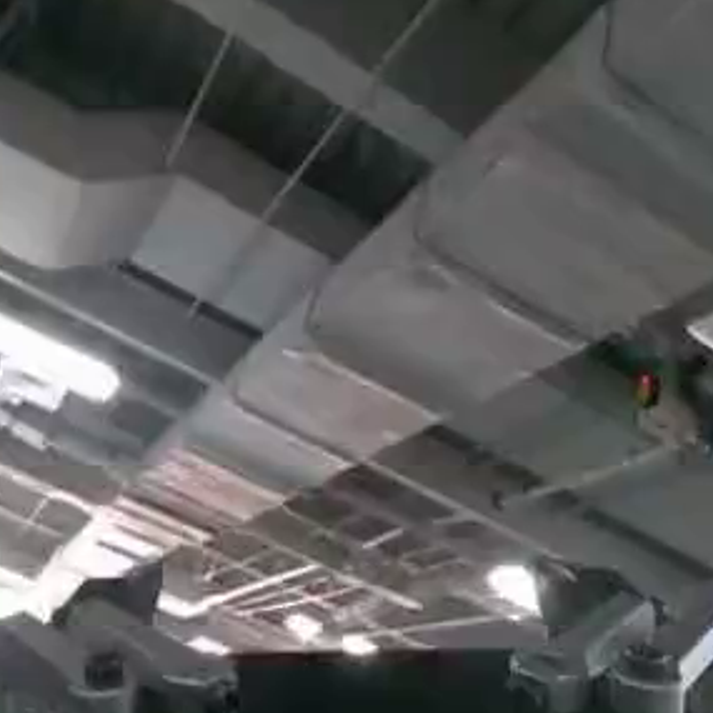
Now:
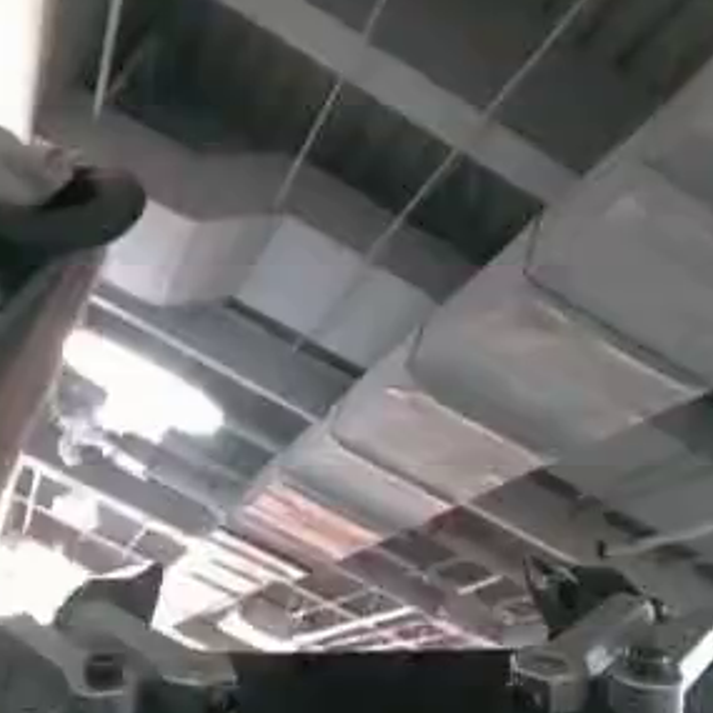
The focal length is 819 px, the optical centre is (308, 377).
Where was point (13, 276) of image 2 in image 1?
out of view
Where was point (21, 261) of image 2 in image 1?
out of view
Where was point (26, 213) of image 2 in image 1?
out of view
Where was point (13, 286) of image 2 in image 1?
out of view
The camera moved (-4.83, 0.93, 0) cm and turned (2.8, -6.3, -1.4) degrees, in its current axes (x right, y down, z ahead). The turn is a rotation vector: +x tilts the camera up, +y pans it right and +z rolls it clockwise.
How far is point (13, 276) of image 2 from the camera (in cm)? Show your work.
Same point in image 1: out of view, so can't triangulate
Depth ≈ 51.4 cm
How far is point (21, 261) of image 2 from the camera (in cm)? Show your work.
Same point in image 1: out of view, so can't triangulate
Depth ≈ 50.0 cm
